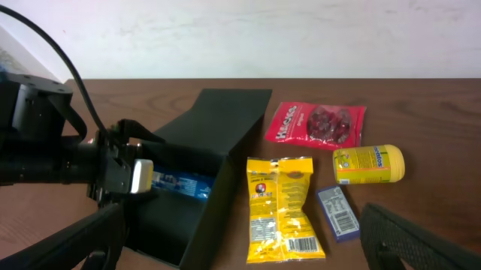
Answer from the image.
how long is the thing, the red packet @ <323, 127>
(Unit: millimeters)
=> about 163mm
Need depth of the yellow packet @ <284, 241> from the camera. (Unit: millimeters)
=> about 344mm
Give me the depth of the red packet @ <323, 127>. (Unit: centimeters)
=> about 44.2cm
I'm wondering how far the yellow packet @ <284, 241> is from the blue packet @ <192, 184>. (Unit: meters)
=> about 0.184m
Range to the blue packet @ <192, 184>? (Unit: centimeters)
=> about 43.7cm
